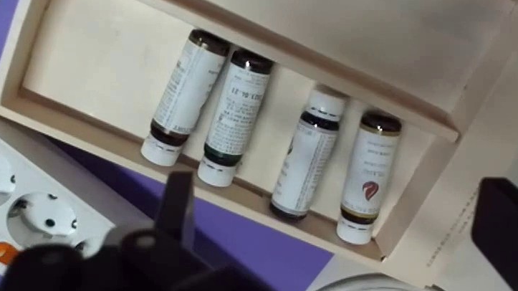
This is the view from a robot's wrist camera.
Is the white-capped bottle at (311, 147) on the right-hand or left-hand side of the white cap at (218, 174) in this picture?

right

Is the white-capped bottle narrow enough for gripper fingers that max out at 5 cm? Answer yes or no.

Yes

